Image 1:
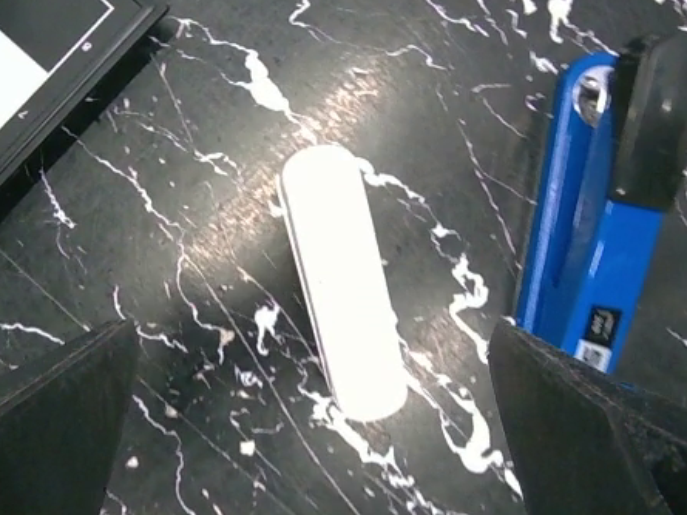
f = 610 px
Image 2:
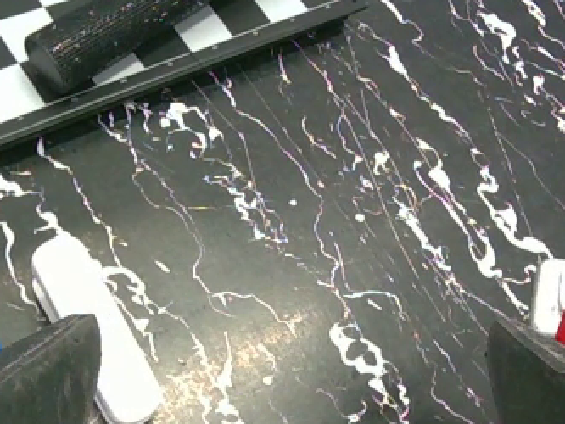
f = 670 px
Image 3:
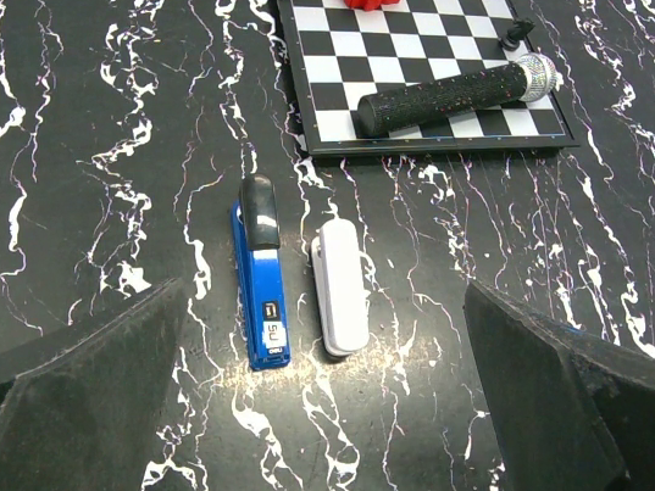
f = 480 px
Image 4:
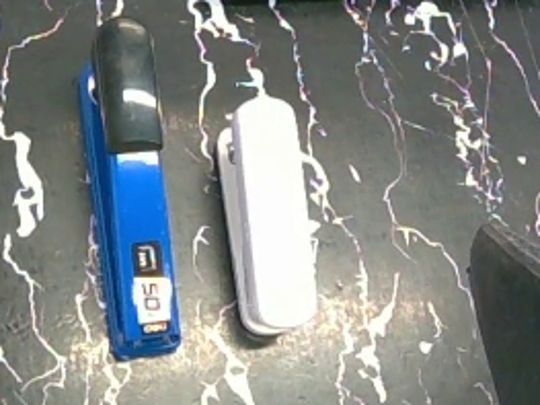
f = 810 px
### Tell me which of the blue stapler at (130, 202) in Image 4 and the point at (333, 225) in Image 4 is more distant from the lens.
the point at (333, 225) in Image 4

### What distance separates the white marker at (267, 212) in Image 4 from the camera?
364 mm

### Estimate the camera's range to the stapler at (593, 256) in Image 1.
229 mm

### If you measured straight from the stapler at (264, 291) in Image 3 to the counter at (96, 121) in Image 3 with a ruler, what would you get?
233 mm

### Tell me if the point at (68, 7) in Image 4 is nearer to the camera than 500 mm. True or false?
true

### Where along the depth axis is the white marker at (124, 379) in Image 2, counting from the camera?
339 mm

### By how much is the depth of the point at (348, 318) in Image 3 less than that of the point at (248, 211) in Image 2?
77 mm

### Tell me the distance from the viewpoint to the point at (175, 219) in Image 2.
432 mm

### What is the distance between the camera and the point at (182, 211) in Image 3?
418 mm

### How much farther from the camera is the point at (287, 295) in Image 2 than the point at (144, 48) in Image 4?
61 mm

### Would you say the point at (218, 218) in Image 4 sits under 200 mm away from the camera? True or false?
false

